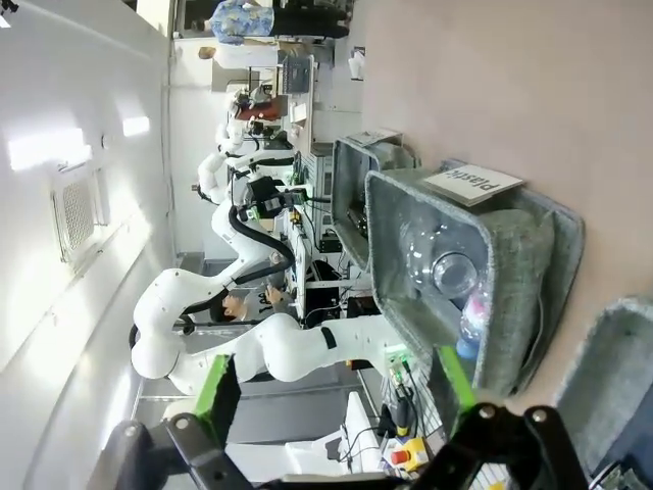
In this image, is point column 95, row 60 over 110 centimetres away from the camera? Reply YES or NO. YES.
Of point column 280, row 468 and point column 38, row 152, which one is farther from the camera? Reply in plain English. The farther one is point column 38, row 152.
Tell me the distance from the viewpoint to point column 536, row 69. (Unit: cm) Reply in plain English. It's roughly 31 centimetres from the lens.
